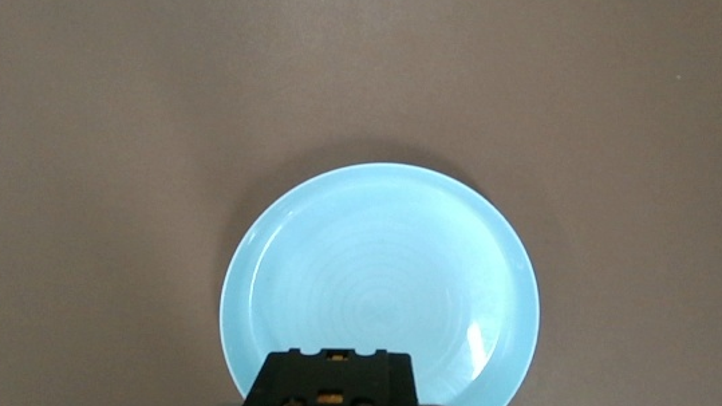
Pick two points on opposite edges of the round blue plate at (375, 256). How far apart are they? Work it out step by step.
True size ≈ 18.1 cm
Edges: (231, 263), (537, 315)
Apparent size = sqrt((537 - 231)^2 + (315 - 263)^2) = 310 px
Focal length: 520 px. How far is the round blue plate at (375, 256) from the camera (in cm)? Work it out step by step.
Depth = focal length * true size / apparent size = 520 * 18.1 / 310 = 30.4 cm
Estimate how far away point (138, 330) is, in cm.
31.5
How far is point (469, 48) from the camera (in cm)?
30.1
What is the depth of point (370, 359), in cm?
14.6
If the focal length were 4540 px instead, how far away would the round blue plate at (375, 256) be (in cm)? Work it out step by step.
Depth = focal length * true size / apparent size = 4540 * 18.1 / 310 = 265.1 cm
